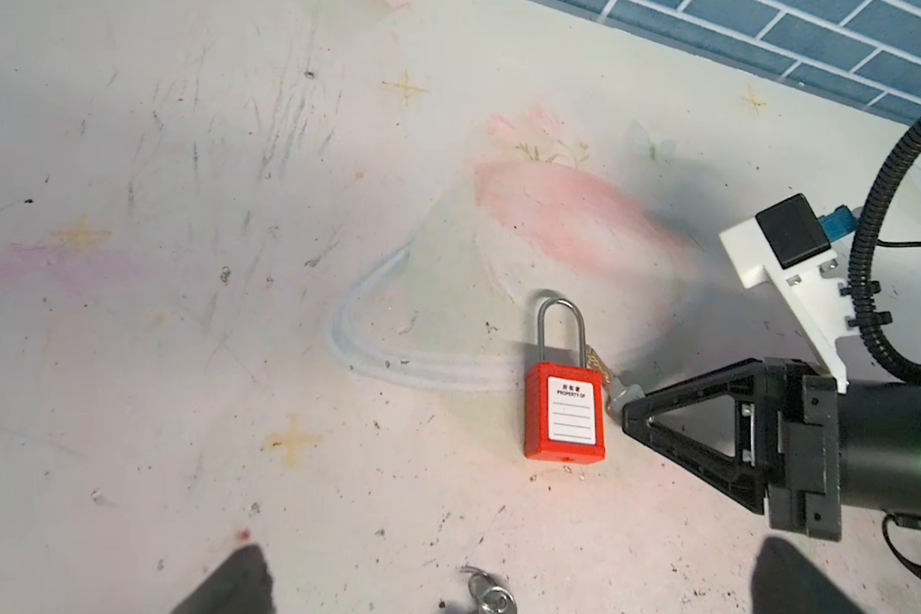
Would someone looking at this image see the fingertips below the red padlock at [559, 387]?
Yes.
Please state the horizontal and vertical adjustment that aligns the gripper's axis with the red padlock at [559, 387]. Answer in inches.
It's 1.2 in to the right and 4.6 in down.
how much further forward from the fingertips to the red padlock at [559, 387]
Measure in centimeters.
17.9 cm from the fingertips.
